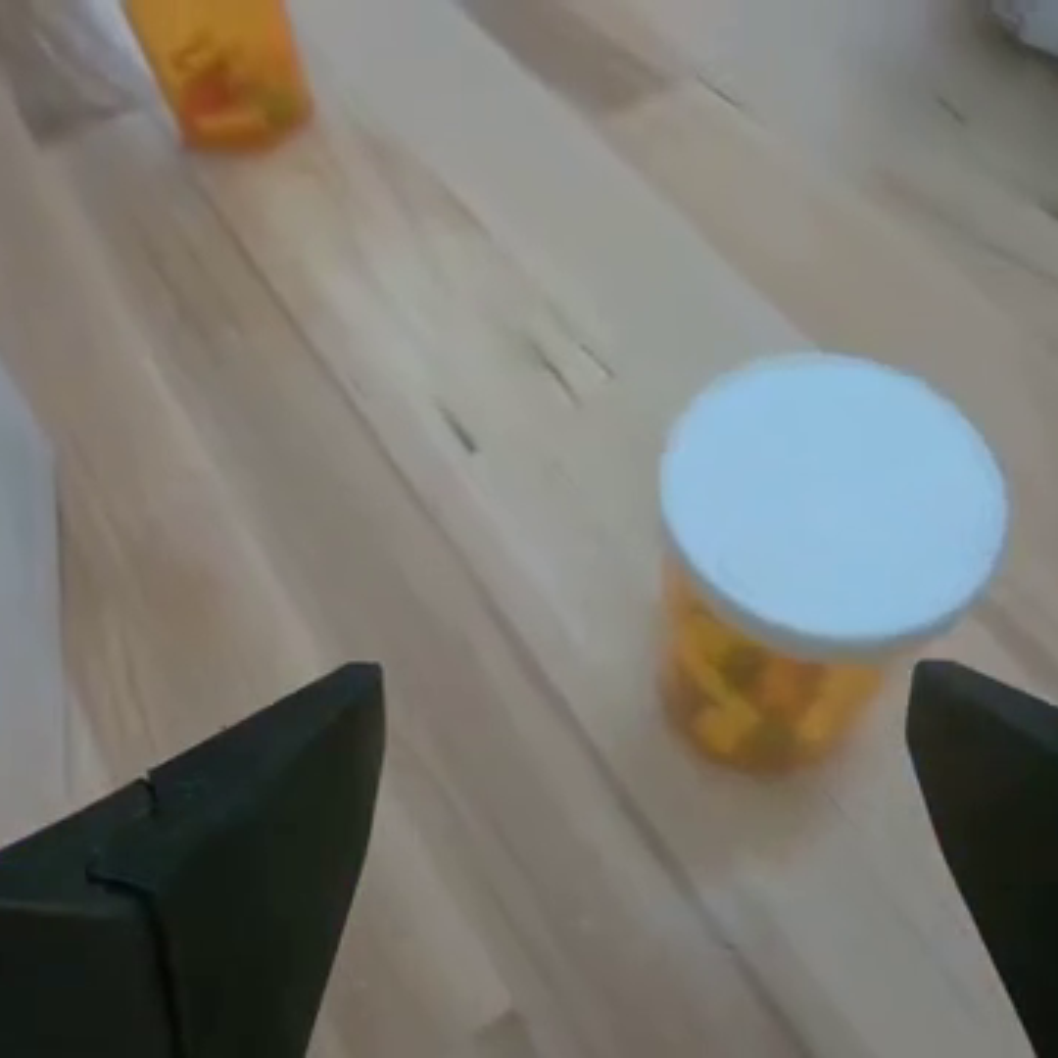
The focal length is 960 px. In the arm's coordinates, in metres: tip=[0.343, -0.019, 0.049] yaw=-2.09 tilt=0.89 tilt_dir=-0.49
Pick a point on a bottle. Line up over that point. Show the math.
Bottle: at (827, 545)
Where the gripper would land: (636, 837)
Error right in the picture ≈ 0.023 m
Error up in the picture ≈ 0.022 m
Picture right, in the arm's axes = (cos(yaw), sin(yaw)) = (cos(-2.09), sin(-2.09)) = (-0.496, -0.868)
Picture up, in the arm's axes = (-sin(yaw), cos(yaw)) = (0.868, -0.496)
Move = error right × picture right + error up × picture up = 0.023 × (-0.496, -0.868) + 0.022 × (0.868, -0.496) = (0.008, -0.031) m
Goal = tip + move = (0.343, -0.019) + (0.008, -0.031) = (0.351, -0.050) m
Length of the move = √(0.008² + (-0.031)²) = 0.032 m
Lined up before the move (within 0.02 m)? 0.032 ≥ 0.02, so no
